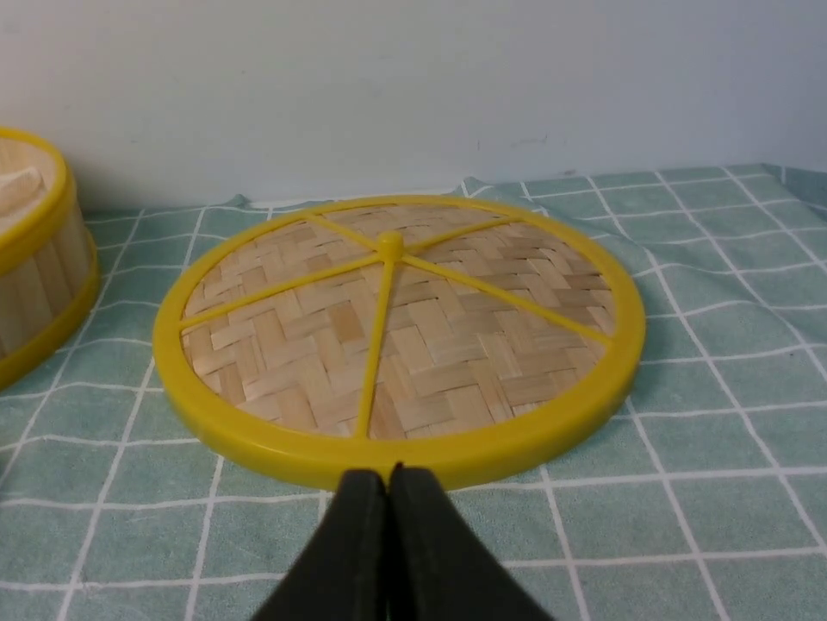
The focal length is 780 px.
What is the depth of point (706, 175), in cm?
56.5
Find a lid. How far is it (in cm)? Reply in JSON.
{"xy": [392, 320], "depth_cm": 38.7}
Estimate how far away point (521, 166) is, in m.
0.571
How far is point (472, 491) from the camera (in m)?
0.318
